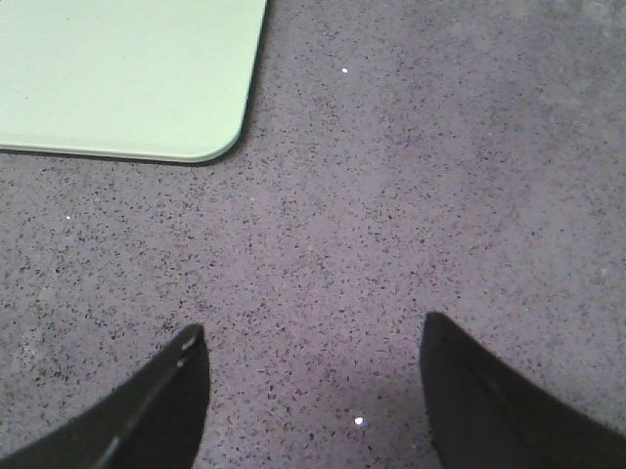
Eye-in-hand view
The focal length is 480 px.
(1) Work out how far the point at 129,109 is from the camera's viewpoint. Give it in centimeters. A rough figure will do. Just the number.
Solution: 37
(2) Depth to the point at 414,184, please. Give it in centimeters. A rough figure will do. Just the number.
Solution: 34
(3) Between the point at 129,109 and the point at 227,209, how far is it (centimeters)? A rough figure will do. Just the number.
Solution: 12
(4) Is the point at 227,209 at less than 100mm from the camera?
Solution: no
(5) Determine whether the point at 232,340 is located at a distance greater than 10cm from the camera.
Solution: yes
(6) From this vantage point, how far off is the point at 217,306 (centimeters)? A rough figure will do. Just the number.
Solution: 29
